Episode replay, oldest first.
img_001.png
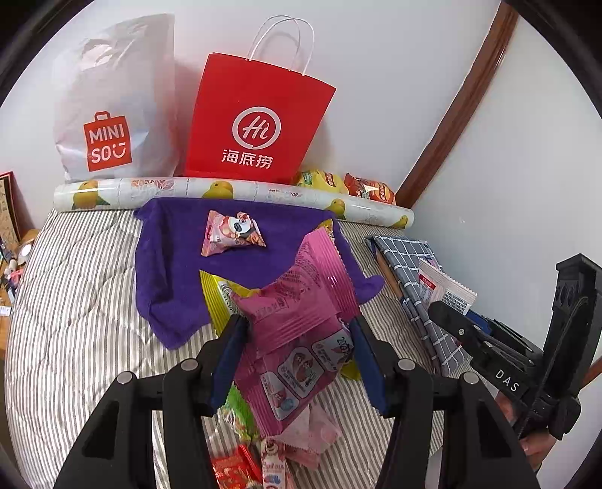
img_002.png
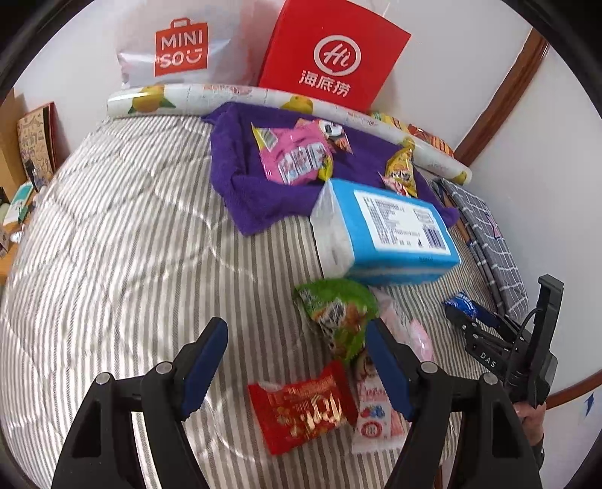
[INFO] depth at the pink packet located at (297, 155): 22.4 cm
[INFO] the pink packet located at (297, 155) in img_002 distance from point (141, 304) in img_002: 20.2 cm
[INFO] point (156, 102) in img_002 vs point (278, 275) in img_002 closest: point (278, 275) in img_002
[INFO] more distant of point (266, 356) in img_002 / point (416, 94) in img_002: point (416, 94) in img_002
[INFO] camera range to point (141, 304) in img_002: 14.5 cm
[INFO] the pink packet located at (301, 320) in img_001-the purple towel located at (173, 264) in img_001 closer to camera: the pink packet
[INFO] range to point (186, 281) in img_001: 28.5 cm
